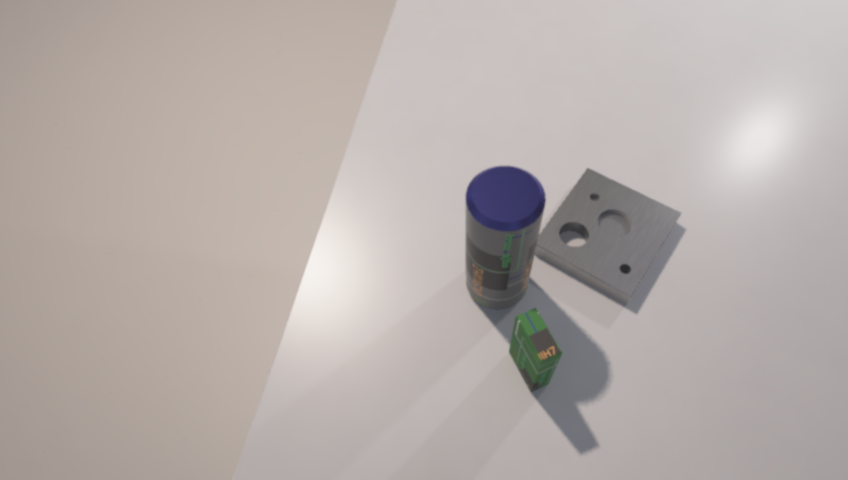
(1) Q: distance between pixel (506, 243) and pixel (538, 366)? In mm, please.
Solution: 88
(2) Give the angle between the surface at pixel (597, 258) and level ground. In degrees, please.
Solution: 0
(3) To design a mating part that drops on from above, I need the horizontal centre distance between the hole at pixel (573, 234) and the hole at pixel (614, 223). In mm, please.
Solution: 38
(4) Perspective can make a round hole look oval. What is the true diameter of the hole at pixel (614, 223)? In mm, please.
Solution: 29
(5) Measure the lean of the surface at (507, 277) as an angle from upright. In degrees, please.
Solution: 0
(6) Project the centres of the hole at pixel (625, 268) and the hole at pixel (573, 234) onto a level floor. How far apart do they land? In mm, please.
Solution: 52
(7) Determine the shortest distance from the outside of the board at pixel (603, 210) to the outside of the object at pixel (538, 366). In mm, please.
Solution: 77
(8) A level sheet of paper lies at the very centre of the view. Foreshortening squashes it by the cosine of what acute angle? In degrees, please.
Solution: 31
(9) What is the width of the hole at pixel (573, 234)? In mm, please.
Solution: 25
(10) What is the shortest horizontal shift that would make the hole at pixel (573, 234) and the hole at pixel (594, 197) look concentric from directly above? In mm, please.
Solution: 45
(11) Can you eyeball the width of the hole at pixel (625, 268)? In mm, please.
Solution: 9
